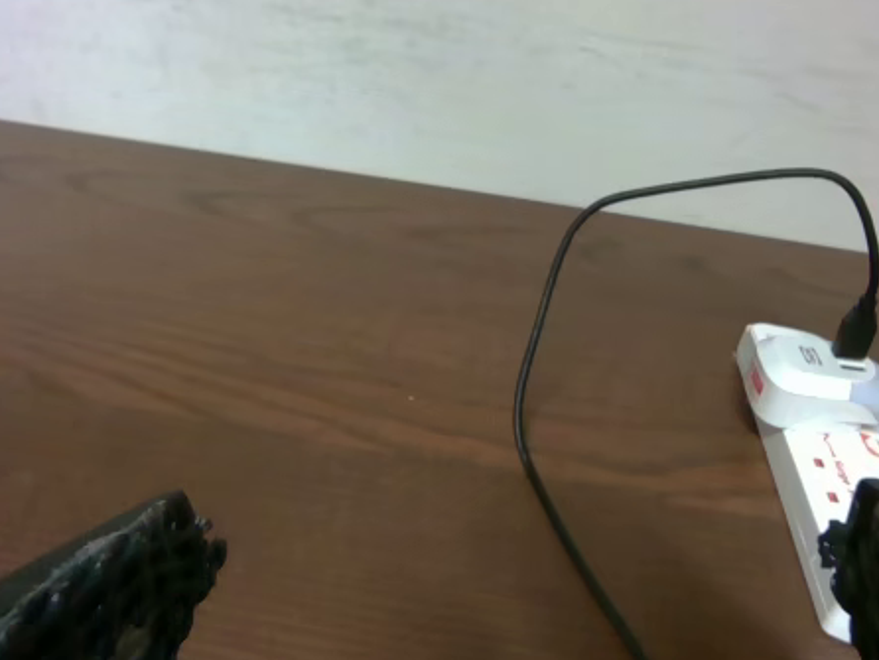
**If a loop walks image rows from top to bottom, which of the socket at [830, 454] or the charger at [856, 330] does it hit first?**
the charger

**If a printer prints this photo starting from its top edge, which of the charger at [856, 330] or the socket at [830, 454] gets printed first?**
the charger

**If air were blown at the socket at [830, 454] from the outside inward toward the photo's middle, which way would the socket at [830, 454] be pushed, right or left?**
left

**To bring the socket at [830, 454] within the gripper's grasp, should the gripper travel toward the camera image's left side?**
no

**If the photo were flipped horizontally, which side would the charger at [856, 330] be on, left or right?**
left

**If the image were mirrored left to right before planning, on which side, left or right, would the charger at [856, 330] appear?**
left

